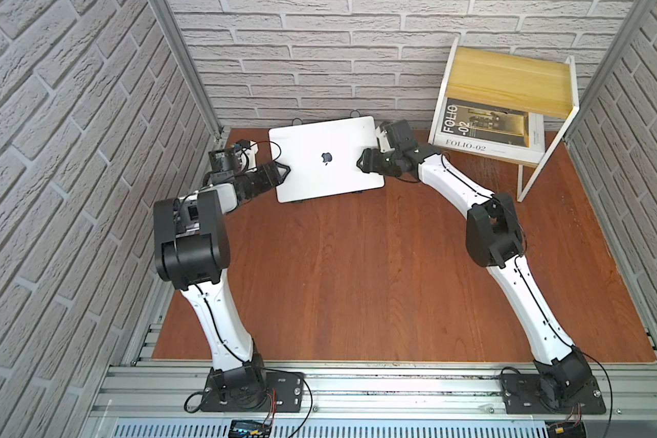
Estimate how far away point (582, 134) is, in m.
1.22
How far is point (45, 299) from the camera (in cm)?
62.2
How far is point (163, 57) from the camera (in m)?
0.96
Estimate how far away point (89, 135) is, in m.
0.70
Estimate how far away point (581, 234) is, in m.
0.99
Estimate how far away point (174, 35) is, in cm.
97.4
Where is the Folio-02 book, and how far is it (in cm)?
(465, 125), 96.6 cm
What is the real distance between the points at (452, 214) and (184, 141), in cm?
79.7
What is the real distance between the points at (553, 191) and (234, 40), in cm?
100.3
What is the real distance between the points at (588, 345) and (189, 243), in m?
0.85
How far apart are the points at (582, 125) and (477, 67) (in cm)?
51.7
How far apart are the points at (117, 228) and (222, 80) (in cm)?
51.9
